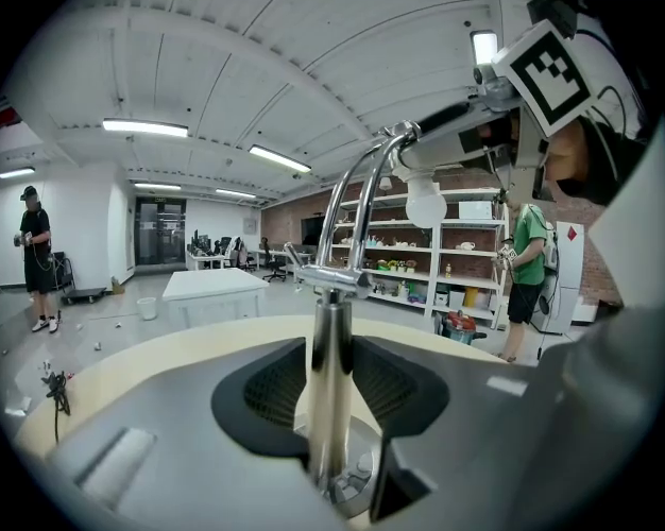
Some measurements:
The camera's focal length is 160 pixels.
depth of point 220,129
roughly 5.6 feet
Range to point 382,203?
roughly 9.1 feet
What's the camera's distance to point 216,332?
roughly 1.3 feet
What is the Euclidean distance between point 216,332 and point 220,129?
roughly 10.0 feet
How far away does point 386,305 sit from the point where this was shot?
roughly 8.9 feet
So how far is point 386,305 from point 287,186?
roughly 14.5 feet
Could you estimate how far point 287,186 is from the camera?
roughly 15.2 feet
